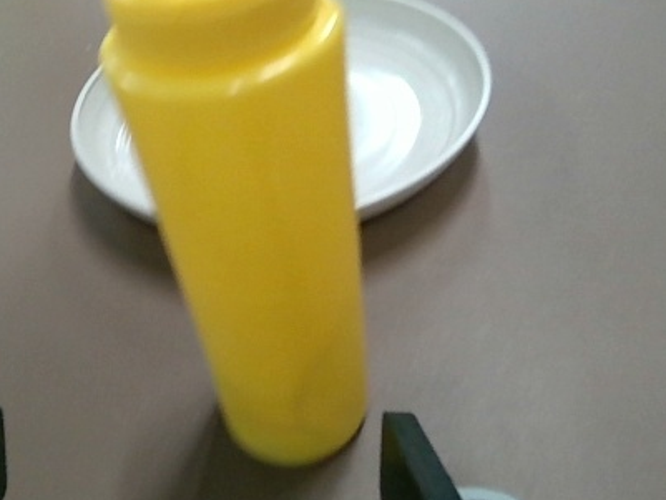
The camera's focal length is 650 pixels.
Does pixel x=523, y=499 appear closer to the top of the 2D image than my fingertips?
No
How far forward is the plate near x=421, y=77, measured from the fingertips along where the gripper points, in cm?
Approximately 17.1 cm
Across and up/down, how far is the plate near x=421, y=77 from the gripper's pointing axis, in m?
Right 0.103 m / up 0.098 m
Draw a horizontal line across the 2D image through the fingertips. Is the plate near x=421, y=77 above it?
Yes
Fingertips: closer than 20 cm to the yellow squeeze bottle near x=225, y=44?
Yes
